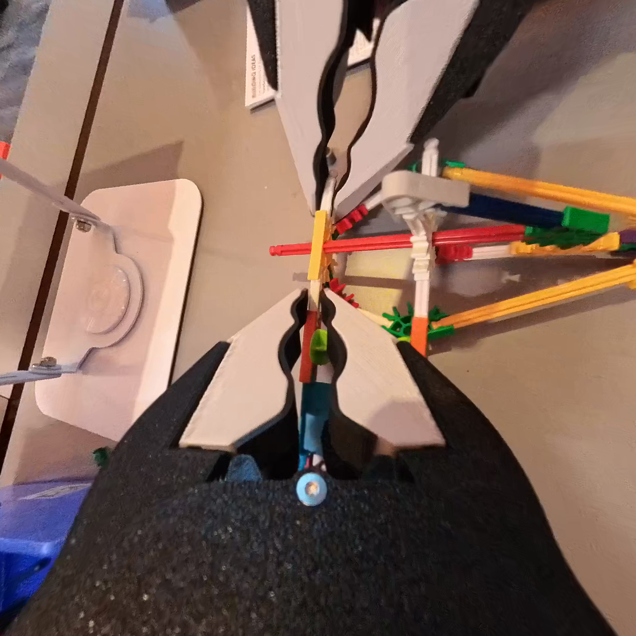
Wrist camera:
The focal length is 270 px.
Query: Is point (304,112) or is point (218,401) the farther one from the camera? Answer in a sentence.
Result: Between point (304,112) and point (218,401), the more distant from the lens is point (304,112).
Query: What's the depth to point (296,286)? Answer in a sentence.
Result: From the lens, point (296,286) is about 7.3 inches away.
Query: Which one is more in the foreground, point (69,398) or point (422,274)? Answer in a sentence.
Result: Measured from the camera, the closer of point (69,398) and point (422,274) is point (422,274).
